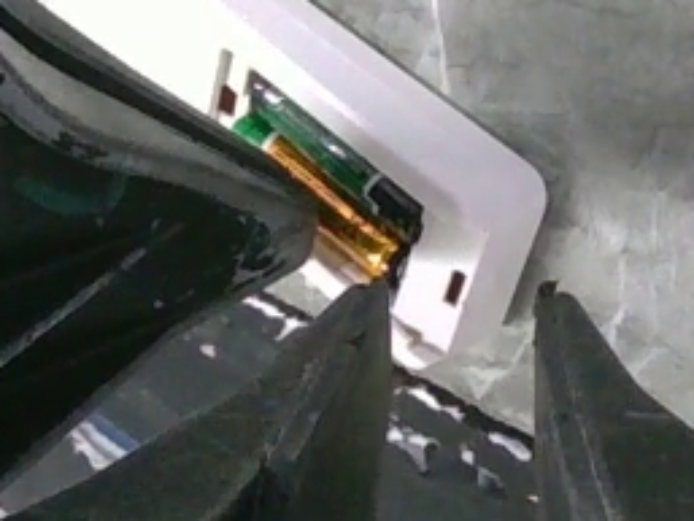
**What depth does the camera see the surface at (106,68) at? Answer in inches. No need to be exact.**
6 inches

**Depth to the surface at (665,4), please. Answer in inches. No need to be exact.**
6 inches

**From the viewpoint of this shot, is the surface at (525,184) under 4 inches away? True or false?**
false

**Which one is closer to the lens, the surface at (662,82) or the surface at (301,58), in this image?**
the surface at (662,82)

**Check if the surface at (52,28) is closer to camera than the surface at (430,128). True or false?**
true

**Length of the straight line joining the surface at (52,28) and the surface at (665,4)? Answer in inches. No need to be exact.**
3 inches

